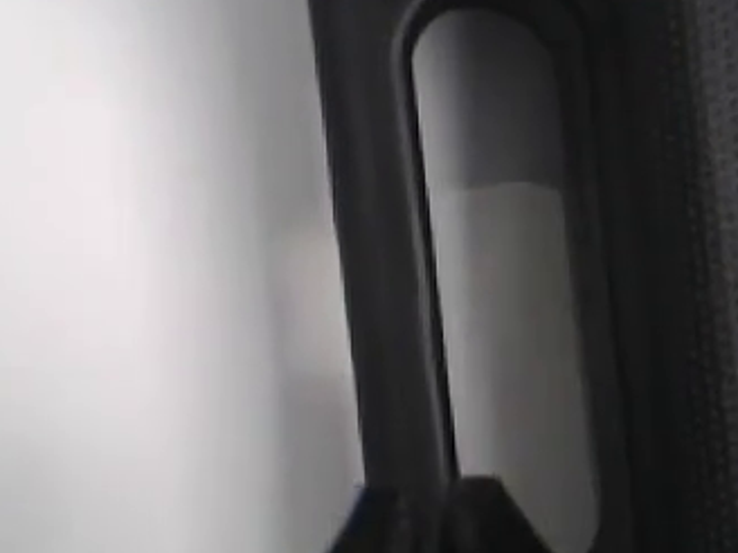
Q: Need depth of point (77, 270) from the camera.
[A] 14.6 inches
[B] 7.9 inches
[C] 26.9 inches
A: [B] 7.9 inches
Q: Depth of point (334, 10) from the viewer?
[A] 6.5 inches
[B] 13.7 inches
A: [A] 6.5 inches
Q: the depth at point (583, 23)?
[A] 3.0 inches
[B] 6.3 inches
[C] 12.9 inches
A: [B] 6.3 inches
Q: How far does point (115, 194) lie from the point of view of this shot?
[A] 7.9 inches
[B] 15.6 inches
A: [A] 7.9 inches
